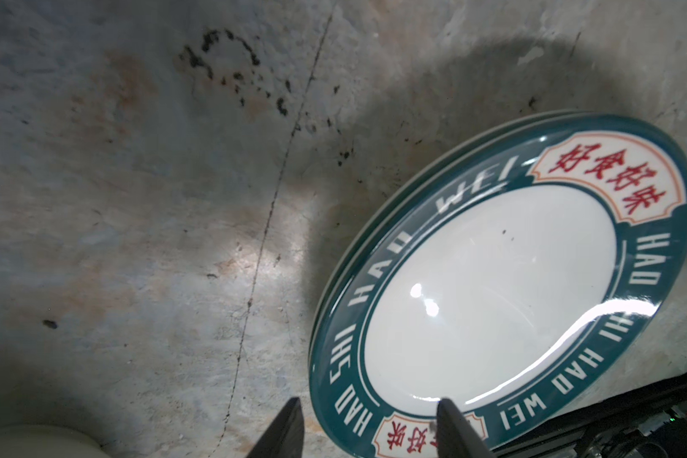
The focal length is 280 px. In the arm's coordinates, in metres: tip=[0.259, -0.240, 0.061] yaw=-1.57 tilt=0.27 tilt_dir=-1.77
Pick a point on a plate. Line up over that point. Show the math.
Plate: pixel (506, 275)
Where the gripper would land: (346, 341)
Offset right in the picture ≈ 0.085 m
Offset up in the picture ≈ 0.008 m
Picture right, in the arm's axes = (cos(yaw), sin(yaw)) = (cos(-1.57), sin(-1.57)) = (0.001, -1.000)
Picture up, in the arm's axes = (-sin(yaw), cos(yaw)) = (1.000, 0.001)
Move = offset right × picture right + offset up × picture up = 0.085 × (0.001, -1.000) + 0.008 × (1.000, 0.001) = (0.008, -0.085) m
Goal = tip + move = (0.259, -0.240) + (0.008, -0.085) = (0.267, -0.325) m
Length of the move = √(0.008² + (-0.085)²) = 0.085 m
Lined up to begin with (within 0.02 m)? 0.085 ≥ 0.02, so no
